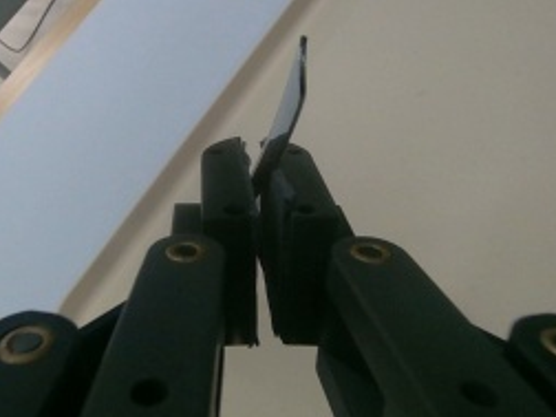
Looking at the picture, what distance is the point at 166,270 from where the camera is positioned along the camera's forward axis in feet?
0.236

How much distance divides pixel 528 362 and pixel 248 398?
138mm

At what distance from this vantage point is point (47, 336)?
2.32 inches

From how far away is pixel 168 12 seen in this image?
343mm

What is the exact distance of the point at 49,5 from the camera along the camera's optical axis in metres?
2.105

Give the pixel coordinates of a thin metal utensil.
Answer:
(292,107)

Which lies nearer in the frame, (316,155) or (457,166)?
(457,166)

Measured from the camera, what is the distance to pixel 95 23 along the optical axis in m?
0.385

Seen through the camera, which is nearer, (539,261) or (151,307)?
(151,307)

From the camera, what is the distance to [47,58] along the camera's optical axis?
43.8 cm

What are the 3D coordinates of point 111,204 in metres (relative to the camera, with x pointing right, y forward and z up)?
(-0.097, 0.269, 0.003)

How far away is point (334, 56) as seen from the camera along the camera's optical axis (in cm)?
25.1

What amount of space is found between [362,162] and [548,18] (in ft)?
0.316

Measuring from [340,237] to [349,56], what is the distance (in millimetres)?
180

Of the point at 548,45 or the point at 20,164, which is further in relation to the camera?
the point at 20,164

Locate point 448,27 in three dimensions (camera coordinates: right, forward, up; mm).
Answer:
(78, 230, 84)

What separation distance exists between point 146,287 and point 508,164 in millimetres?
160

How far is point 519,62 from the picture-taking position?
20.6 cm
